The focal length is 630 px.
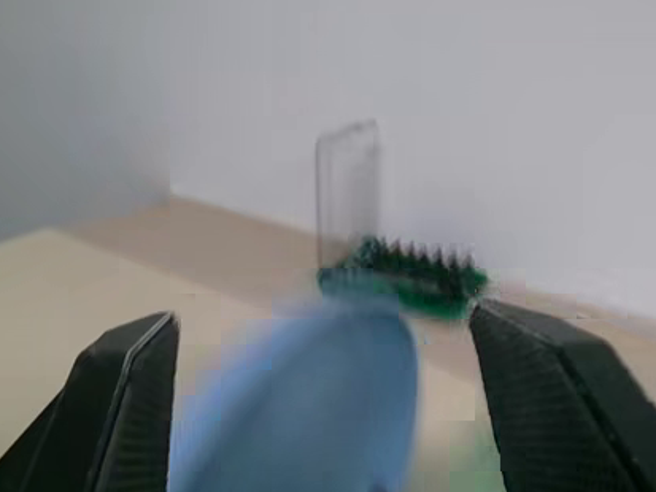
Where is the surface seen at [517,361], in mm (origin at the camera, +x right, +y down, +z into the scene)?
(25, 16, 86)

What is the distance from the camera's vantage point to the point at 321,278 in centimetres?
70.0

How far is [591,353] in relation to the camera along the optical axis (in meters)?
0.076

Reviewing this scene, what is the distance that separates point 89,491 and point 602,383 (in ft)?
0.183

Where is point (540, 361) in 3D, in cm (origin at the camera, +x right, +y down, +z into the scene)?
(2.6, 1.4, 7.9)

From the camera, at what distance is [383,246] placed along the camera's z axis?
29.90 inches

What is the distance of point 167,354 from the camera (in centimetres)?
8.7

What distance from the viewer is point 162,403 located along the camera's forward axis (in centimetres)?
8.3

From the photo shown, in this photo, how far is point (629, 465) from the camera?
6.3 centimetres

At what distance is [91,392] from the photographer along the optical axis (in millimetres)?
67

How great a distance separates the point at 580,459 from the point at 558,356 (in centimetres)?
1.3

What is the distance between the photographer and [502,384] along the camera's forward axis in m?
0.091

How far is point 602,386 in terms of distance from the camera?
2.80 inches

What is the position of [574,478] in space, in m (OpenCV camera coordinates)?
(0.027, 0.026, 0.071)
